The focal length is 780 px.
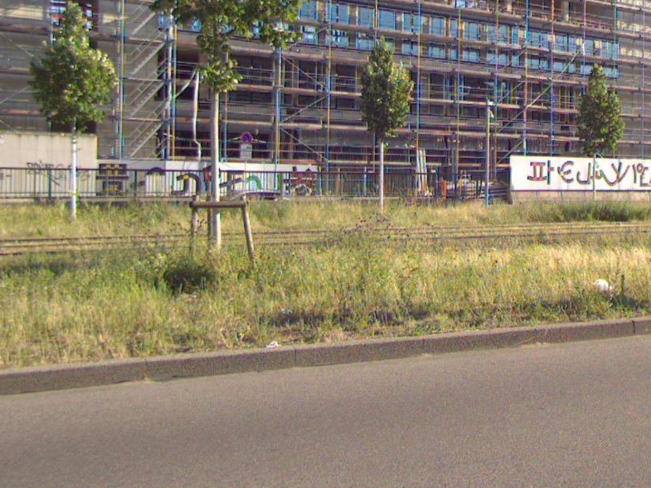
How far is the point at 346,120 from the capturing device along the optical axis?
47.2 metres

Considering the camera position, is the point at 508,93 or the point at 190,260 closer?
the point at 190,260

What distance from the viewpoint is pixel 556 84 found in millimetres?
55436

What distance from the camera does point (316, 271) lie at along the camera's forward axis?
891 centimetres

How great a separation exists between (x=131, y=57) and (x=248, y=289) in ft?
126

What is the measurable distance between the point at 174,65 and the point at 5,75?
10.6 meters

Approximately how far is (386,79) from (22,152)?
18.2 meters

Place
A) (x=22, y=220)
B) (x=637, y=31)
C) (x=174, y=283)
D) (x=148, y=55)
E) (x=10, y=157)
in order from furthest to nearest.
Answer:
(x=637, y=31), (x=148, y=55), (x=10, y=157), (x=22, y=220), (x=174, y=283)

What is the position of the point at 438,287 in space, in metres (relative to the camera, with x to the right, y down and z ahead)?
(1.22, 0.46, 8.35)

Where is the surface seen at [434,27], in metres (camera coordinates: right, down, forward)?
(7.67, -14.63, 52.99)

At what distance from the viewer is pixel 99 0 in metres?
42.9

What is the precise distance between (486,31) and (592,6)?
13.6 metres

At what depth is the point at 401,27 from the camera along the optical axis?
1892 inches

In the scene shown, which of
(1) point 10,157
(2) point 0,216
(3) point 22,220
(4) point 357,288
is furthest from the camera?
(1) point 10,157

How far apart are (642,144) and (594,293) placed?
58.0 meters

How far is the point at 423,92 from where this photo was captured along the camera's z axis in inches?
1937

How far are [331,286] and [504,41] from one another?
4665cm

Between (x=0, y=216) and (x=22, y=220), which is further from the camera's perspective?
(x=0, y=216)

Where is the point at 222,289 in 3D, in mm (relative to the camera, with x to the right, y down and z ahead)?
(-980, 417, 8051)

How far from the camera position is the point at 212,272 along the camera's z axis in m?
9.24

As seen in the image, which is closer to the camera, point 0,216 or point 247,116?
point 0,216

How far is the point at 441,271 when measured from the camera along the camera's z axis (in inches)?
403

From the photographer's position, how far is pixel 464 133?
172ft
